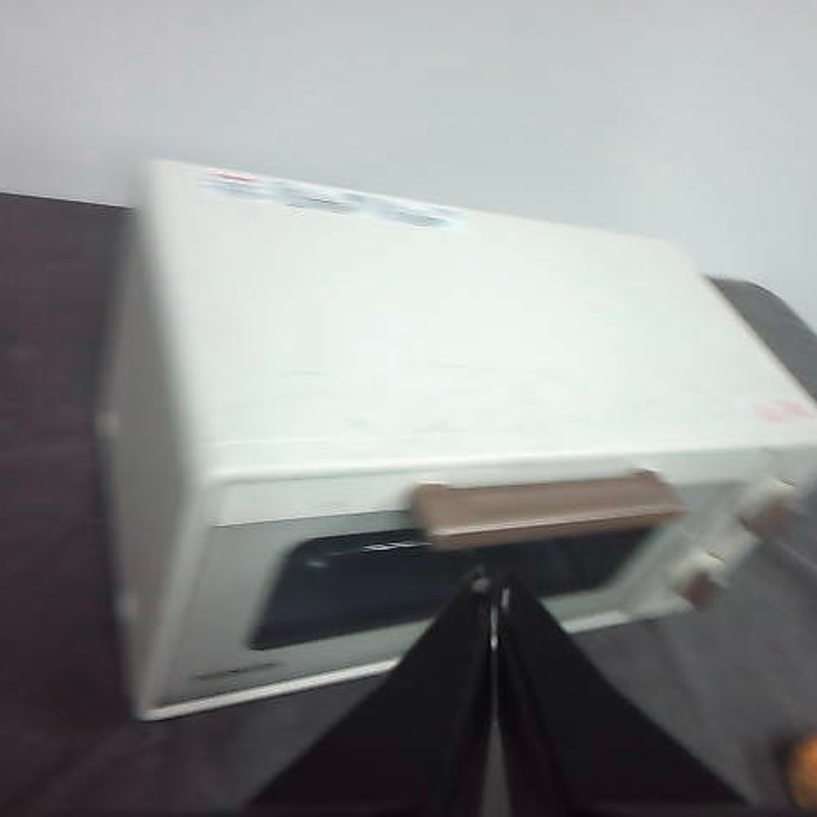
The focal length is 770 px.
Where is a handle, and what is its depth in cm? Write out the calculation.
Pixel: (548, 508)
Endpoints: (544, 483), (547, 539)
Size in the image = sqrt((547 - 544)^2 + (539 - 483)^2) = 56 px
Actual size: about 2.5 cm
Distance from the camera = focal length * actual size / size in the image = 770 * 2.5 / 56 = 34.4 cm
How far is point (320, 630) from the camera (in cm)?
37.4
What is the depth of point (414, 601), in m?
0.392
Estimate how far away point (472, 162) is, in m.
0.804
